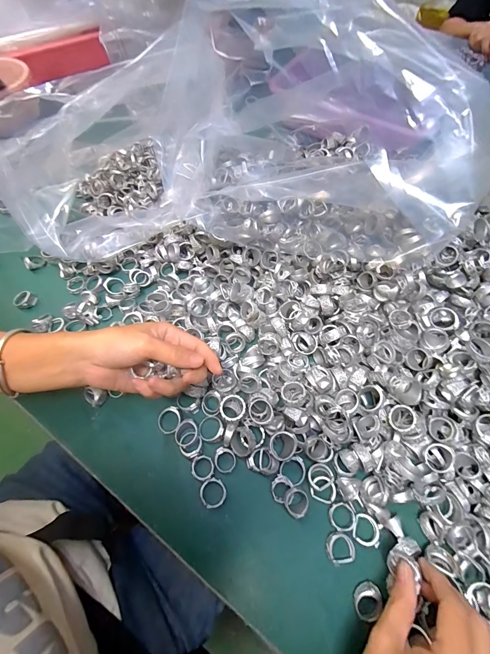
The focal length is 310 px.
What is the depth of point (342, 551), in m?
0.268
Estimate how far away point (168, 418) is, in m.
0.323
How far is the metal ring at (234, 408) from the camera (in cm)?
31.8
